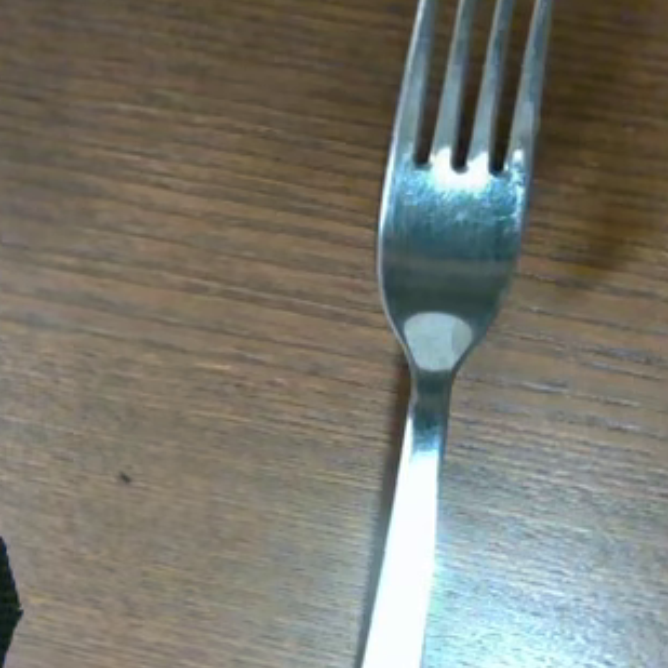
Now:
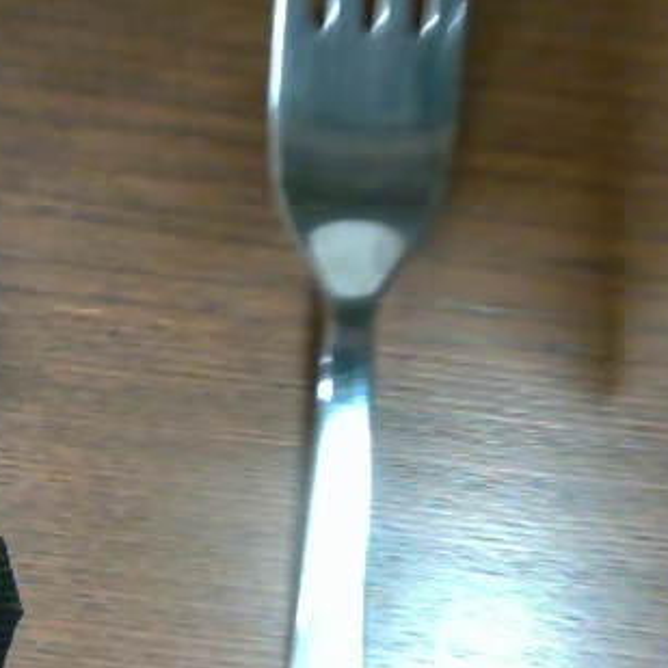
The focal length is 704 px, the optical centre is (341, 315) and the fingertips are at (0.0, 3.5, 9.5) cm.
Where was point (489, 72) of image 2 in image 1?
[551, 202]
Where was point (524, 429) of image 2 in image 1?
[567, 489]
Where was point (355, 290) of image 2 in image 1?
[436, 366]
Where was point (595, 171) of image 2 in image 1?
[634, 281]
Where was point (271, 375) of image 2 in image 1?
[361, 429]
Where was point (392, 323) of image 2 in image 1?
[462, 393]
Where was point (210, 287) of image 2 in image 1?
[319, 355]
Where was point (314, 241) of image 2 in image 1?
[406, 325]
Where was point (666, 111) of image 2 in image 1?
out of view
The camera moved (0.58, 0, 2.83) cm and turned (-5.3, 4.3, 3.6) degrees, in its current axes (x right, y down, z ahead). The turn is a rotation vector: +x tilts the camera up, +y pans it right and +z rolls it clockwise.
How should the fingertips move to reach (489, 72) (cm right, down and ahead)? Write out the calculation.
Same point in image 1: (551, 202)
Lens distortion: small
Without the rotation = (551, 202) rotated by (5.3, -4.3, -3.6) degrees = (489, 125)
Parallax in y = 125 - 72 = 53 px
Pixels from centre = 125 - 315 = -190 px
Depth = (focal length * move down - pixels from centre * move ahead) / parallax = (704 * 0 - (-190) * 2.83) / 53 = (0 - (-537.7)) / 53 = 537.7 / 53 = 10.1 cm
Right of the camera = (x - centre x) * depth / focal length = (489 - 341) * 10.1 / 704 = 2.1 cm
Down from the camera = (y - centre y) * depth / focal length = (72 - 315) * 10.1 / 704 = -3.5 cm
From the fingertips = (right, down, depth) - fingertips = (2.1, -3.5, 10.1) - (0.0, 3.5, 9.5) = (2.1, -7.0, 0.6) cm
If I closed now, would that point be between the fingertips? no
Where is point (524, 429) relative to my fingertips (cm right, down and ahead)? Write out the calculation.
Same point in image 1: (567, 489)
Lens distortion: small
Without the rotation = (567, 489) rotated by (5.3, -4.3, -3.6) degrees = (515, 406)
Parallax in y = 406 - 429 = -23 px
Pixels from centre = 406 - 315 = 91 px
Depth = (focal length * move down - pixels from centre * move ahead) / parallax = (704 * 0 - 91 * 2.83) / (-23) = (0 - 257.53) / (-23) = -257.53 / (-23) = 11.2 cm
Right of the camera = (x - centre x) * depth / focal length = (524 - 341) * 11.2 / 704 = 2.9 cm
Down from the camera = (y - centre y) * depth / focal length = (429 - 315) * 11.2 / 704 = 1.8 cm
From the fingertips = (right, down, depth) - fingertips = (2.9, 1.8, 11.2) - (0.0, 3.5, 9.5) = (2.9, -1.7, 1.7) cm
If I closed now, would that point be between the fingertips? no
